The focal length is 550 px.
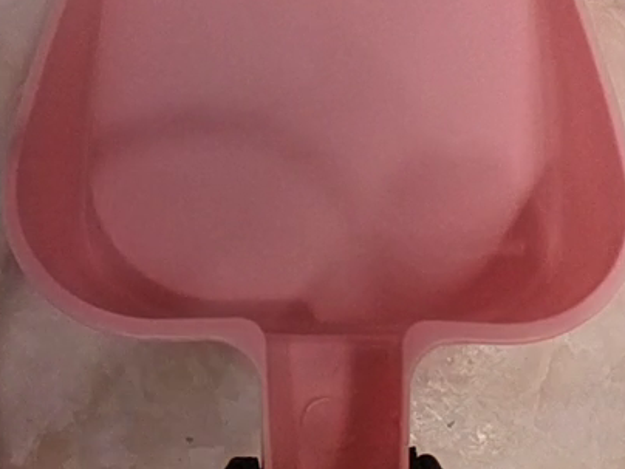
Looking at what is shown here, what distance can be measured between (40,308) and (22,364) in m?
0.02

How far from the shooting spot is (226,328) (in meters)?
0.09

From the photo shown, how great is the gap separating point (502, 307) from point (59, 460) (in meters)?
0.14

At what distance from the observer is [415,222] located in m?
0.14

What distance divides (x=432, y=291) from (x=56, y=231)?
8.9 cm

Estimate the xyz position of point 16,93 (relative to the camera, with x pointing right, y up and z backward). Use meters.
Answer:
(-0.093, 0.043, -0.150)

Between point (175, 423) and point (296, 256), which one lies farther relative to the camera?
point (175, 423)

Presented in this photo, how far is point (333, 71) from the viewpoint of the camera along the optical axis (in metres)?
0.14

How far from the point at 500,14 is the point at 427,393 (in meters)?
0.11

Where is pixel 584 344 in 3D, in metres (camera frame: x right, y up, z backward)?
(0.084, -0.035, -0.153)

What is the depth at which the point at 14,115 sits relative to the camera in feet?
0.49

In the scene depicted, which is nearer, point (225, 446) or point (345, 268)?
point (345, 268)

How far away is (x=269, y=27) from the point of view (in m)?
0.14

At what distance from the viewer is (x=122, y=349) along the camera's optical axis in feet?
0.50

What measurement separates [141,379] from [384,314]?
74 mm

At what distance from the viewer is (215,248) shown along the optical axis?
5.15 inches

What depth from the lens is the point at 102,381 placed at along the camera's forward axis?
0.15 m

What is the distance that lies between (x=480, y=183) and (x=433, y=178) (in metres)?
0.01

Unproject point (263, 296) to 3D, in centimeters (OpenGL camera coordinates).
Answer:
(-1.2, -1.5, -12.9)

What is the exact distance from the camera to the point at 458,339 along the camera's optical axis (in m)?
0.09
